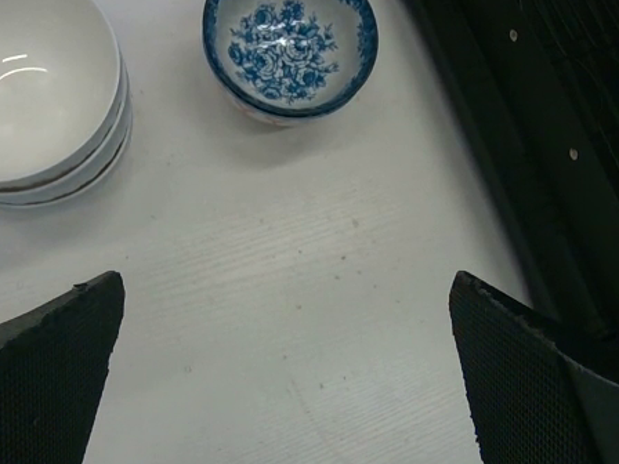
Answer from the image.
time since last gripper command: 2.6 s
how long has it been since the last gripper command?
2.6 s
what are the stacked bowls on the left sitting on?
they're sitting on a white tabletop.
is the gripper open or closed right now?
the gripper is open.
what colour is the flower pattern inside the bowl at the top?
blue
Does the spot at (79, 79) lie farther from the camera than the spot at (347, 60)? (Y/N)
N.
